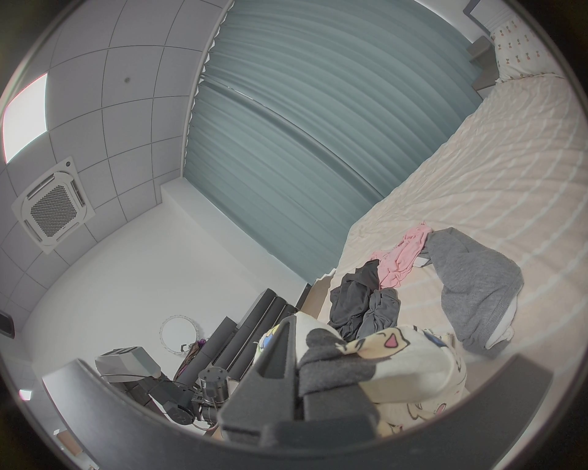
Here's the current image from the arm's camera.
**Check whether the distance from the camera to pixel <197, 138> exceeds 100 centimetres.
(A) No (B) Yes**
(B) Yes

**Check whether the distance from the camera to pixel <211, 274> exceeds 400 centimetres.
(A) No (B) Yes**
(A) No

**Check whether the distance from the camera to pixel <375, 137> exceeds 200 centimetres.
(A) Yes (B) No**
(B) No

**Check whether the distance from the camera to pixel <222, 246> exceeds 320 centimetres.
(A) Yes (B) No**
(B) No

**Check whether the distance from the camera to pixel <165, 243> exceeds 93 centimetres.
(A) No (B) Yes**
(B) Yes

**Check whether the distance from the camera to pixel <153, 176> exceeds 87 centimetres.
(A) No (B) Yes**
(B) Yes

